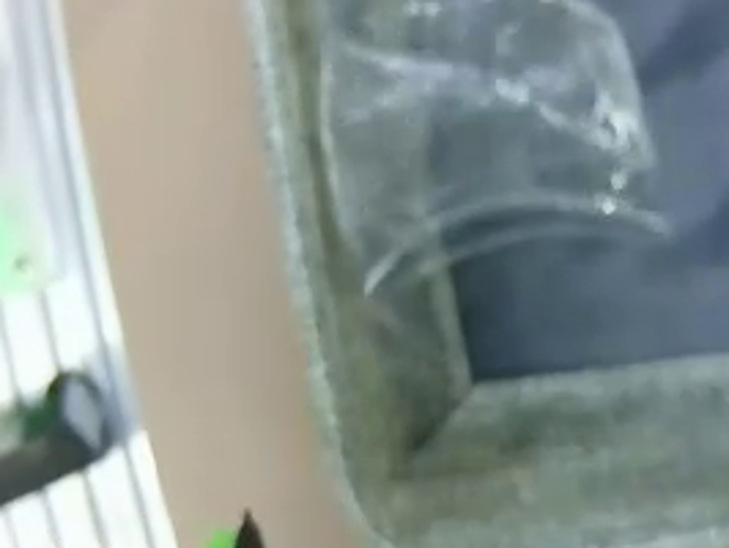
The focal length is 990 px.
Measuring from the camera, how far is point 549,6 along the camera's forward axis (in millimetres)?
332

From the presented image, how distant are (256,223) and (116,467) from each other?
0.24m

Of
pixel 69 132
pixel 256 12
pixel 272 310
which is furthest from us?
pixel 69 132

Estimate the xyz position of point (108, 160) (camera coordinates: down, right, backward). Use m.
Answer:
(-0.042, -0.097, -0.371)

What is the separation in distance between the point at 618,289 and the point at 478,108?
79mm

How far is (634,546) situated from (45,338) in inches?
14.08

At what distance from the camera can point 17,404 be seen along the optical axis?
526mm

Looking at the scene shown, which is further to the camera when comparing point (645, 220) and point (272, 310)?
point (272, 310)

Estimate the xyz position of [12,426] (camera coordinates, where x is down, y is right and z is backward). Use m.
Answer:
(0.080, -0.190, -0.516)

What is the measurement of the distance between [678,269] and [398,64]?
12.0 centimetres

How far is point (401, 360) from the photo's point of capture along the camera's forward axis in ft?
1.15

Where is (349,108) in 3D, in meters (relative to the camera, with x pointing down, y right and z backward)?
(-0.056, -0.006, -0.341)

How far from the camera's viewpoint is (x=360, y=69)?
0.34 m

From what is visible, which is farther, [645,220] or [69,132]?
[69,132]

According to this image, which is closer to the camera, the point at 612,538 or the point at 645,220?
the point at 612,538

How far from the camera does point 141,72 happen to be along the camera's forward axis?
0.36 m

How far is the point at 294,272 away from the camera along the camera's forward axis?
0.925 ft

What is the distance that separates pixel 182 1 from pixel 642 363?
0.21 meters

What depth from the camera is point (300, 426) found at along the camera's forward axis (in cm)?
37.3

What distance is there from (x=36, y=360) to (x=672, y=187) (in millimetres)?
352

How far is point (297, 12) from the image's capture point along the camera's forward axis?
12.14 inches

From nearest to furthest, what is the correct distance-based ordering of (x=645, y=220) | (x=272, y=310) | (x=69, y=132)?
(x=645, y=220) < (x=272, y=310) < (x=69, y=132)

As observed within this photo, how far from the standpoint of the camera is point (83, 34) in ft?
1.20
